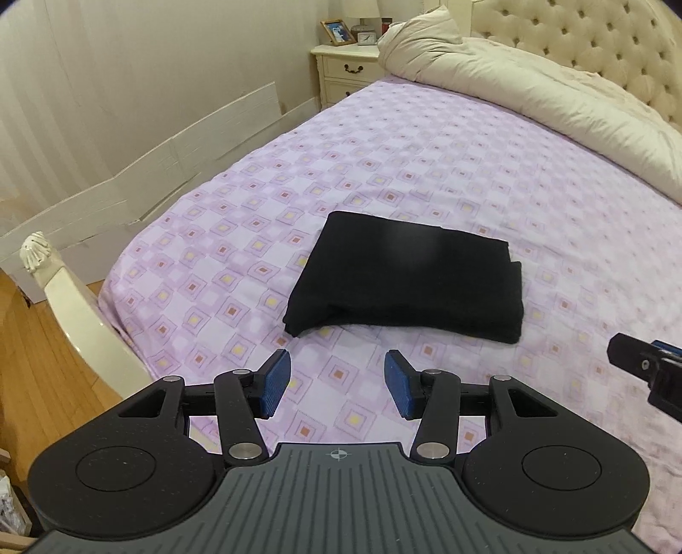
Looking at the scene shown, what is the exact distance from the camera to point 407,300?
40.4cm

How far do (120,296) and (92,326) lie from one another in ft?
0.365

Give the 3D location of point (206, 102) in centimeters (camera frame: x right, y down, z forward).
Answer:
(-63.3, -89.2, 121.9)

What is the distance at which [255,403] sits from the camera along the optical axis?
9.8 cm

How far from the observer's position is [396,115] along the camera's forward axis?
810 millimetres

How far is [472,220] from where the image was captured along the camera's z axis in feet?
1.733

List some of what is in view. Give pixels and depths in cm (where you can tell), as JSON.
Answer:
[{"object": "purple checked bedsheet", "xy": [426, 148], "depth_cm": 68.3}, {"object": "tufted headboard", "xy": [596, 38]}, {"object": "black pants", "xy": [405, 277], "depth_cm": 42.6}, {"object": "cream footboard post", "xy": [64, 290]}, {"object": "nightstand", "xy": [345, 67], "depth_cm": 156.6}, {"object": "cream duvet", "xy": [533, 85], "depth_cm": 76.2}]

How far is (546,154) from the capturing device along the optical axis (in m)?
0.689

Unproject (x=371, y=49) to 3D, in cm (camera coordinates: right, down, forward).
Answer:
(18.4, -142.2, 147.4)

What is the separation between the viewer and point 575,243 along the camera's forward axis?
19.26 inches

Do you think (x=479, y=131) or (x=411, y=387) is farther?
(x=479, y=131)

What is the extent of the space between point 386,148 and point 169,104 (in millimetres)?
1052

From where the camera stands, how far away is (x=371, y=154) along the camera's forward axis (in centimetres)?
67.0

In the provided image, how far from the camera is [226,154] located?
4.766 feet

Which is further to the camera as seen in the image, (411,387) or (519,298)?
(519,298)

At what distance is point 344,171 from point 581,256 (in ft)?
1.669

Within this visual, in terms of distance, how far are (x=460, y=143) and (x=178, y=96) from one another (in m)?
1.193

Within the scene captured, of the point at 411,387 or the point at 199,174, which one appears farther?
the point at 199,174
